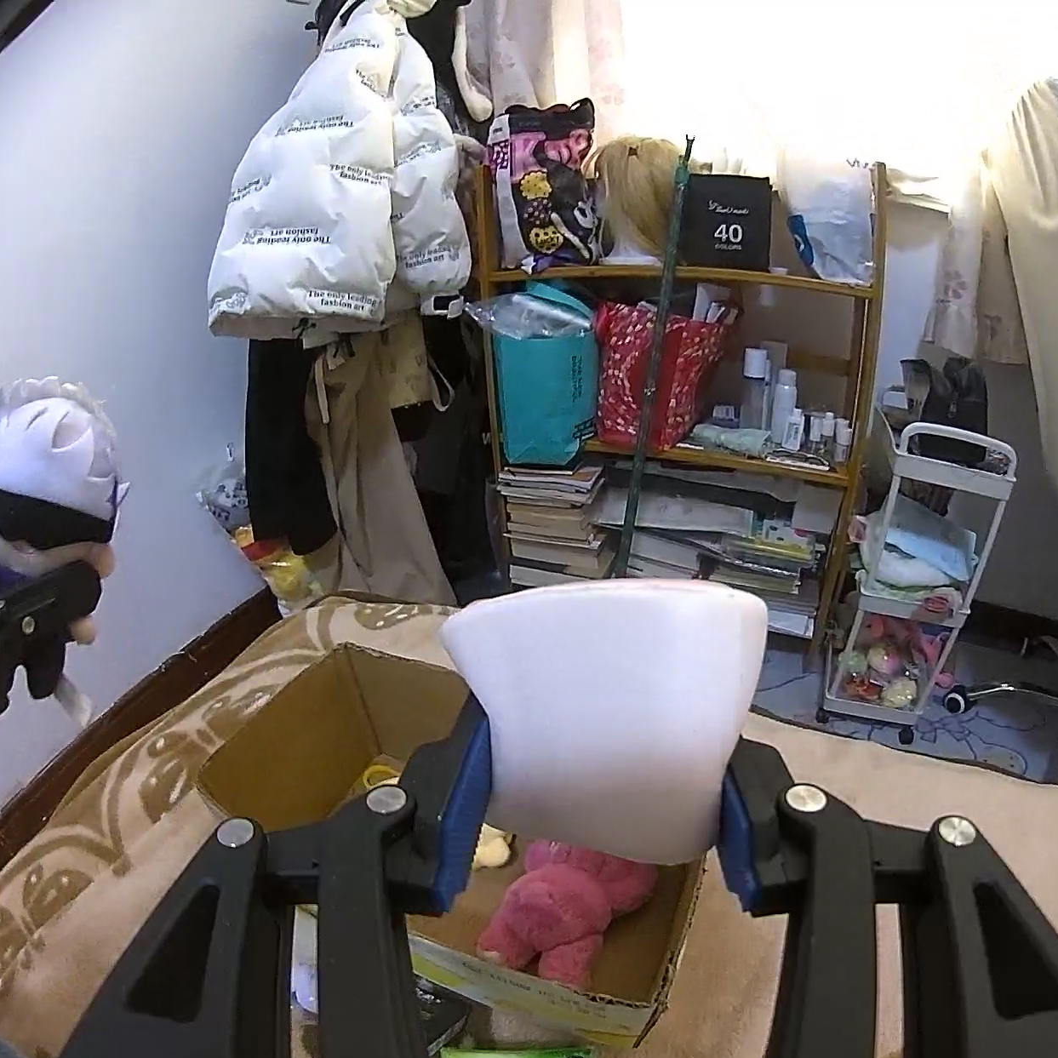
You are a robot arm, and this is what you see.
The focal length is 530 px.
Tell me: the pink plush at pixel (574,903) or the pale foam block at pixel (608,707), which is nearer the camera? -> the pale foam block
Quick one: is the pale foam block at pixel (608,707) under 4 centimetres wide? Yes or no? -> no
